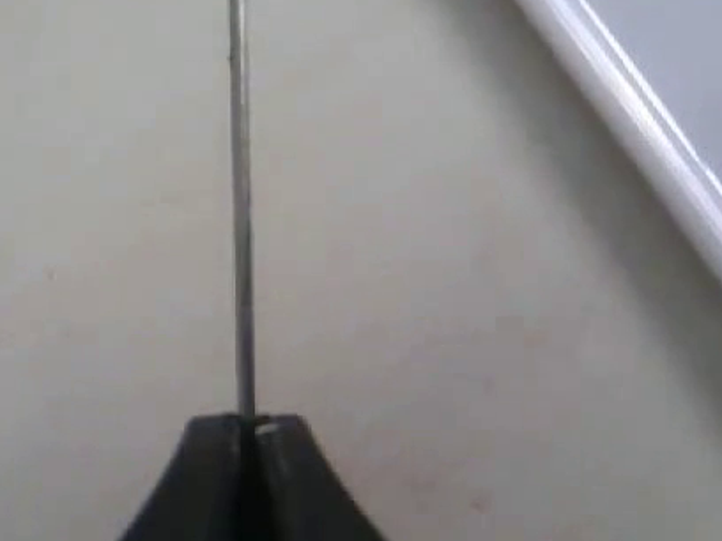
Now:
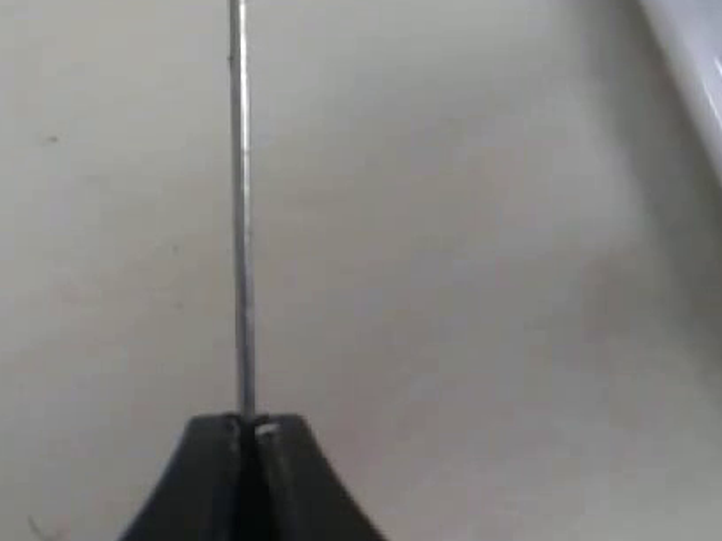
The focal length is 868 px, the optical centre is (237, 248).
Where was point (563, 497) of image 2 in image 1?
[483, 431]
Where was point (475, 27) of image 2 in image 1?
out of view
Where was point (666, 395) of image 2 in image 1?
[564, 305]
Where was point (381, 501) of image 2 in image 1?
hidden
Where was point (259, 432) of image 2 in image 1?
on the gripper
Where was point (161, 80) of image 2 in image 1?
[0, 113]
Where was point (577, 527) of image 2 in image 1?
[503, 457]
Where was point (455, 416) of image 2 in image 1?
[360, 376]
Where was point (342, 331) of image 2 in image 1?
[231, 319]
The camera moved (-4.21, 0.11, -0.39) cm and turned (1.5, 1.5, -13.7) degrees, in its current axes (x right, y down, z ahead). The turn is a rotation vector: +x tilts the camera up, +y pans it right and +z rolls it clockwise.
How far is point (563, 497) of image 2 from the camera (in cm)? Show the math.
Same point in image 1: (483, 431)
Lens distortion: small
With the camera's turn undone = (483, 431) rotated by (-1.5, -1.5, 13.7) degrees = (408, 504)
Disparity in x = 408 - 563 = -155 px
Pixels from centre = 408 - 237 = 171 px
Depth = (focal length × move right - pixels from centre × move ahead) / disparity = (868 × (-4.21) - 171 × (-0.39)) / (-155) = (-3654.28 - (-66.69)) / (-155) = -3587.59 / (-155) = 23.1 cm
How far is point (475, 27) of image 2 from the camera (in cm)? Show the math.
Same point in image 1: out of view, so can't triangulate
Depth ≈ 26.0 cm
